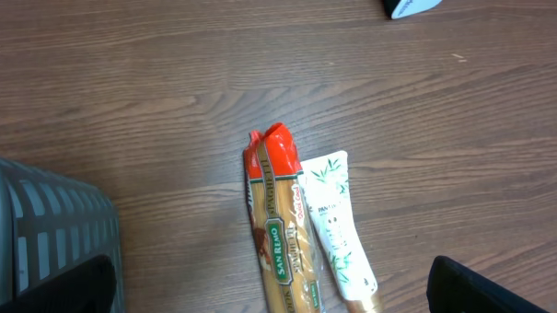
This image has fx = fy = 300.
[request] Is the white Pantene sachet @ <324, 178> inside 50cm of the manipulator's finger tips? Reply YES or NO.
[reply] YES
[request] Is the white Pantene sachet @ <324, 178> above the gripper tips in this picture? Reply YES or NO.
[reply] YES
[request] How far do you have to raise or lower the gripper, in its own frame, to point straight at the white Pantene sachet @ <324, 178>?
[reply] 11.0cm down
